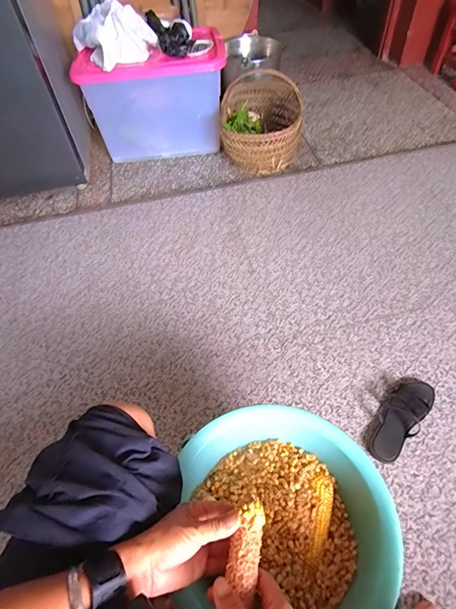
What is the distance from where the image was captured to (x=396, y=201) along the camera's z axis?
139.1 centimetres

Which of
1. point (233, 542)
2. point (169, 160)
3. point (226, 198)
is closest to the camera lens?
point (233, 542)

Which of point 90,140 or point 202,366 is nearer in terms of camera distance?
point 202,366

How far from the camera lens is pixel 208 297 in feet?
3.80

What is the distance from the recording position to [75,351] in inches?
41.81

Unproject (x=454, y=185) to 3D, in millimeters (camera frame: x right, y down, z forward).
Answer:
(889, -467, 1415)

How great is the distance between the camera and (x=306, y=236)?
51.37 inches

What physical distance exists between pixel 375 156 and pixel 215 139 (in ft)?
2.35

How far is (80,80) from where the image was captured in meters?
1.36

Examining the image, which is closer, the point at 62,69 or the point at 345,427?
the point at 345,427

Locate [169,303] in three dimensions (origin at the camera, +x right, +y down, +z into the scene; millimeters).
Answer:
(-186, -4, 1152)

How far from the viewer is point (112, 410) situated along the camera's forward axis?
50.4 cm

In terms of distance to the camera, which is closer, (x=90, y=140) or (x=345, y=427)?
(x=345, y=427)

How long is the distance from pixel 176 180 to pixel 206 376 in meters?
0.96

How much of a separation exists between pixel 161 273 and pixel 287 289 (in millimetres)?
431

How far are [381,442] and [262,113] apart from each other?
59.29 inches

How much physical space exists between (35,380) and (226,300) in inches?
23.39

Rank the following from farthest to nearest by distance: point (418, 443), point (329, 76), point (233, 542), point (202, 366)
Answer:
point (329, 76)
point (202, 366)
point (418, 443)
point (233, 542)

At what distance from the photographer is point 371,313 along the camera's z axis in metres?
1.09

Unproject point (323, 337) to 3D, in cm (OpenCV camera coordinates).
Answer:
(27.9, 9.6, 104.8)

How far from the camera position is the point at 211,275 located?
3.993 feet

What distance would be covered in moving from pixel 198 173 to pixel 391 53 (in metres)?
1.49

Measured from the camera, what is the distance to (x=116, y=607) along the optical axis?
0.35 m
